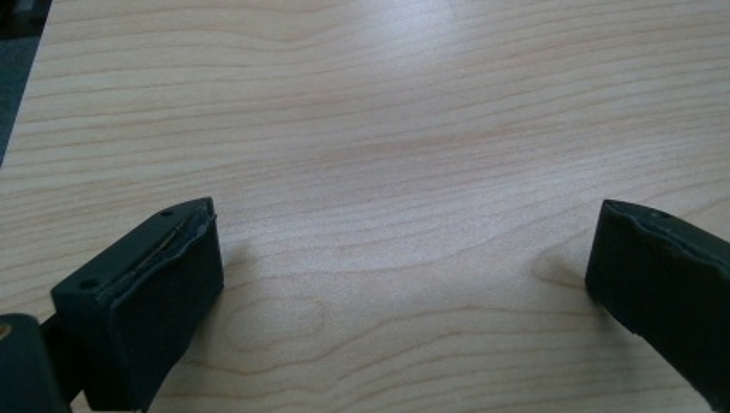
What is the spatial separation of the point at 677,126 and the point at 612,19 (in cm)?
4.8

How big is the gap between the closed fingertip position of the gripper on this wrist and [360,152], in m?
0.02

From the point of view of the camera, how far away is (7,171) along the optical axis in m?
0.11

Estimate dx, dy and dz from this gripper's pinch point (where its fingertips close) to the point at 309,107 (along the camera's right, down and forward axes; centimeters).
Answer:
(-2.8, -3.4, 0.9)

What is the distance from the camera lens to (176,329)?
69mm

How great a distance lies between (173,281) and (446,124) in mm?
87

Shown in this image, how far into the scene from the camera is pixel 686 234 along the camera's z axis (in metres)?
0.07

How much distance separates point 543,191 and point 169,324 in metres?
0.10

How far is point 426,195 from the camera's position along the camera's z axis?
10.7cm

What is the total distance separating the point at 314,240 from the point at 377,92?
54 mm

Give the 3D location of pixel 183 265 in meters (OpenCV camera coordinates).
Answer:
(-0.035, 0.011, 0.071)

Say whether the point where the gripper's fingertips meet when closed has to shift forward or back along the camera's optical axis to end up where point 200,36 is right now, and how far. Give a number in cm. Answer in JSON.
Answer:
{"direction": "forward", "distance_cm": 2.2}

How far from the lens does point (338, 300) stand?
0.311ft

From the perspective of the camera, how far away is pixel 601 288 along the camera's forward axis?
0.08 meters

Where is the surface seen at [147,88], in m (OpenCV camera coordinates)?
(-0.073, -0.040, 0.125)

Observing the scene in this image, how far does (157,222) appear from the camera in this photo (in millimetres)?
72

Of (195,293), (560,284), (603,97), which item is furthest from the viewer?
(603,97)

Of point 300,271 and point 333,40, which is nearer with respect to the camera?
point 300,271

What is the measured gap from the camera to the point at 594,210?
10.4 centimetres

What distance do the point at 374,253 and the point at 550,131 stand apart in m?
0.07

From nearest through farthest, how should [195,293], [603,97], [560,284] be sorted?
[195,293], [560,284], [603,97]

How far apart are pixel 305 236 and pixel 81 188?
0.07m

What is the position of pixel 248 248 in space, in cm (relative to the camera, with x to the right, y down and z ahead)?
(-3.1, 1.1, 10.1)

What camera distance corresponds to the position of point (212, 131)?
117mm

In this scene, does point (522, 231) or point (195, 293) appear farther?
point (522, 231)

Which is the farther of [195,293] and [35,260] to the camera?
[35,260]

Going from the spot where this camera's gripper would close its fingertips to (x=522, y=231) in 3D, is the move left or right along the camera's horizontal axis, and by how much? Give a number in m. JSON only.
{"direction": "right", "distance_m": 0.033}
